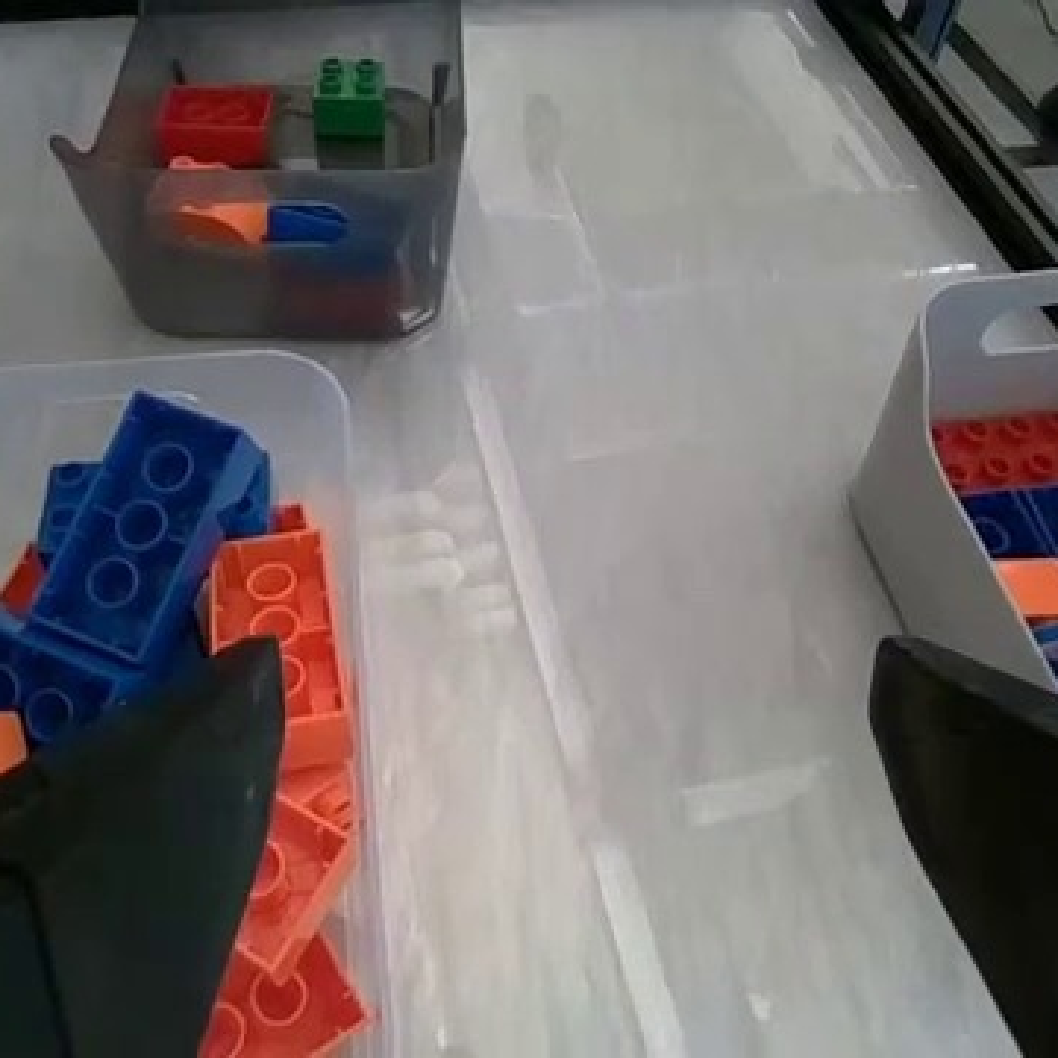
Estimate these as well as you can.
how wide is the blue block at (121, 583), more than 50 mm?
=> No
Okay, and how long is the blue block at (121, 583)?
=> Estimated 65 mm.
